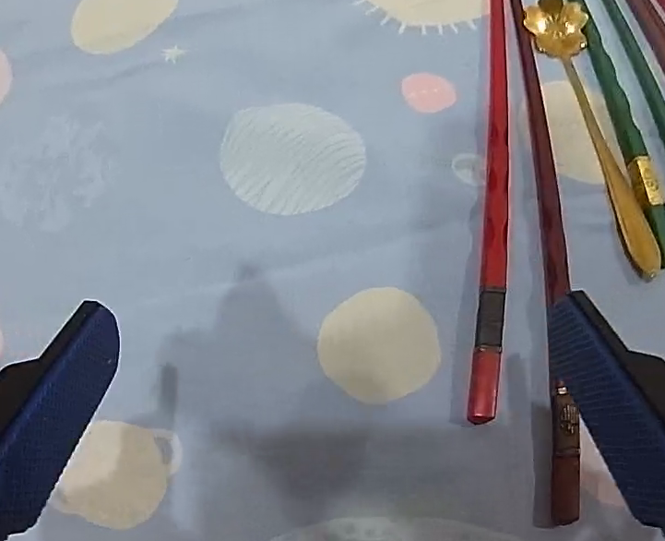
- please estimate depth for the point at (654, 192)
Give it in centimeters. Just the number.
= 17.2
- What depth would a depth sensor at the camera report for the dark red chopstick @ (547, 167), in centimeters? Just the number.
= 18.1
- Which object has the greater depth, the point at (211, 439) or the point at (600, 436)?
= point at (211, 439)
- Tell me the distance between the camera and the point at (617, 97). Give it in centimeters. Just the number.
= 18.8
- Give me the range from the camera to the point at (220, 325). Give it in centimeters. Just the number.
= 17.1
